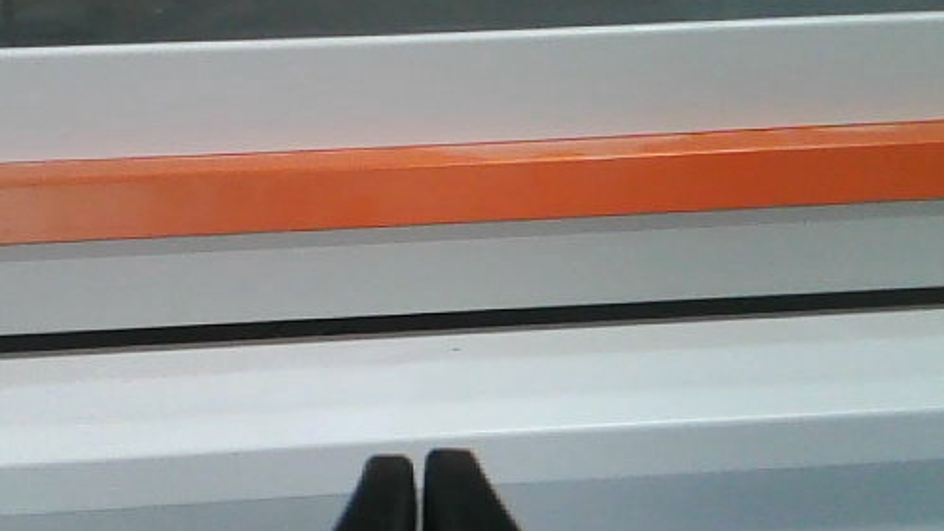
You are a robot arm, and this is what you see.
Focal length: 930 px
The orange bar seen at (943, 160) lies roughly 266 millimetres from the fingertips.
